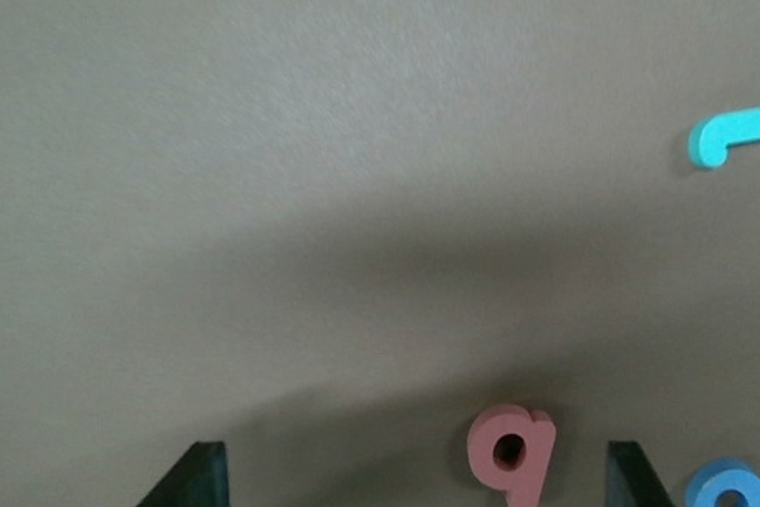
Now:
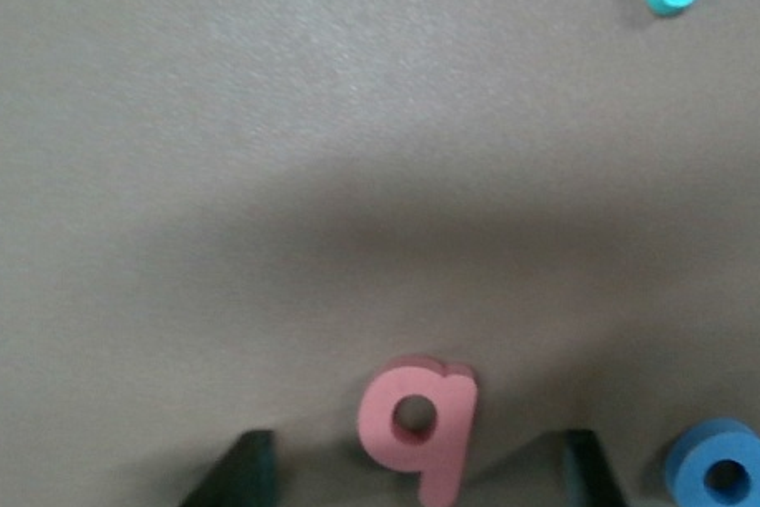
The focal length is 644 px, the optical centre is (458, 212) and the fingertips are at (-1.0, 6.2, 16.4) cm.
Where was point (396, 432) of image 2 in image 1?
[495, 460]
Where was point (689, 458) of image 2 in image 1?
[705, 486]
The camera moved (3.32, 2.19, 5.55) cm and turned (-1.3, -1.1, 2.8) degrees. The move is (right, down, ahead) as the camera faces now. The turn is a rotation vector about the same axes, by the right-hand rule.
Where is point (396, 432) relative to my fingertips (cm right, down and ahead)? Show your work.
Match in image 1: (495, 460)
Lens distortion: small
Without the rotation = (495, 460) rotated by (1.3, 1.1, -2.8) degrees = (519, 441)
Disparity in x = 519 − 396 = 123 px
Pixels from centre = 519 − 458 = 61 px
Depth = (focal length × move right − pixels from centre × move ahead) ÷ disparity = (644 × 3.32 − 61 × 5.55) ÷ 123 = (2138.08 − 338.55) ÷ 123 = 1799.53 ÷ 123 = 14.6 cm
Right of the camera = (x − centre x) × depth ÷ focal length = (396 − 458) × 14.6 ÷ 644 = -1.4 cm
Down from the camera = (y − centre y) × depth ÷ focal length = (432 − 212) × 14.6 ÷ 644 = 5.0 cm
Offset = (right, down, depth) − fingertips = (-1.4, 5.0, 14.6) − (-1.0, 6.2, 16.4) = (-0.4, -1.2, -1.8) cm
Would the fingertips close on that exact spot? maybe
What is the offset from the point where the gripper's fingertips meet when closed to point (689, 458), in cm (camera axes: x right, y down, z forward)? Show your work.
Match in image 1: (705, 486)
Lens distortion: small
Without the rotation = (705, 486) rotated by (1.3, 1.1, -2.8) degrees = (730, 458)
Disparity in x = 730 − 689 = 41 px
Pixels from centre = 730 − 458 = 272 px
Depth = (focal length × move right − pixels from centre × move ahead) ÷ disparity = (644 × 3.32 − 272 × 5.55) ÷ 41 = (2138.08 − 1509.6) ÷ 41 = 628.48 ÷ 41 = 15.3 cm
Right of the camera = (x − centre x) × depth ÷ focal length = (689 − 458) × 15.3 ÷ 644 = 5.5 cm
Down from the camera = (y − centre y) × depth ÷ focal length = (458 − 212) × 15.3 ÷ 644 = 5.8 cm
Offset = (right, down, depth) − fingertips = (5.5, 5.8, 15.3) − (-1.0, 6.2, 16.4) = (6.5, -0.4, -1.1) cm
Would the fingertips close on that exact spot? no
